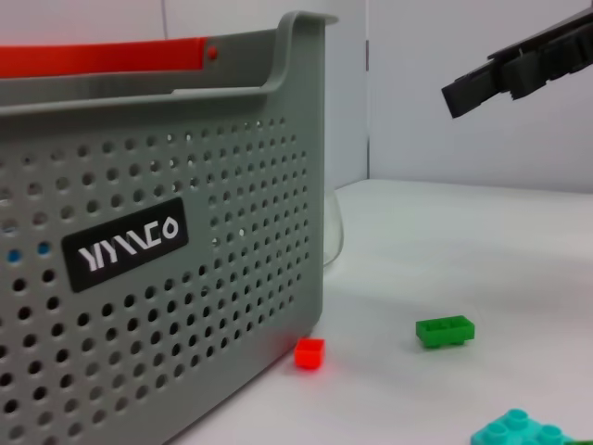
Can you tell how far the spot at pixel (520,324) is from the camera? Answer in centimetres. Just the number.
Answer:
37.1
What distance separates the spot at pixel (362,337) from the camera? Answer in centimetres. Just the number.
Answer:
36.3
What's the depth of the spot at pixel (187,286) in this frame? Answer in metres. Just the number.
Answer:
0.251
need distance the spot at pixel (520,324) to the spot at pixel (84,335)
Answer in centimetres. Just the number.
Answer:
27.8
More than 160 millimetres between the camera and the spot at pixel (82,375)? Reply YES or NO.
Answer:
YES
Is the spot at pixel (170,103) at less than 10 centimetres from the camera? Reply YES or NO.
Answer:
NO
